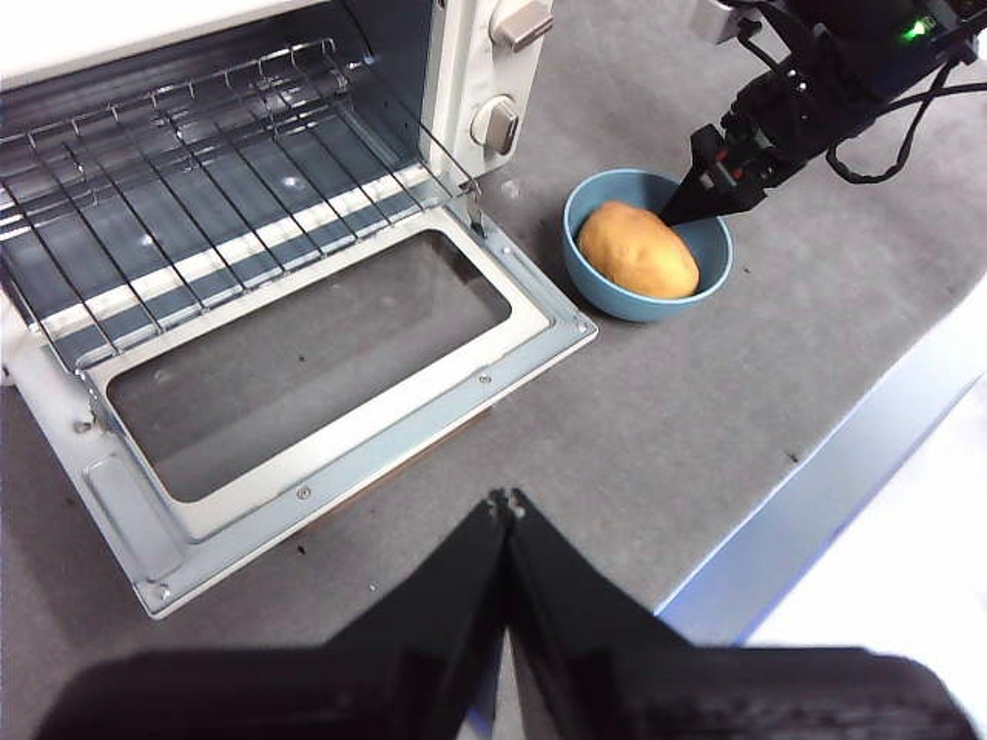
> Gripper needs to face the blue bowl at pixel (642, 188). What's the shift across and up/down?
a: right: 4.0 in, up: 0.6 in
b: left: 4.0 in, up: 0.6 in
a
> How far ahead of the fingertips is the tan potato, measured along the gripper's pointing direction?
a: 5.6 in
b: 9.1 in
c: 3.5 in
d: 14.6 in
d
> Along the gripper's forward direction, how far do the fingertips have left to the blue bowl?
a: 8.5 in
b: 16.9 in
b
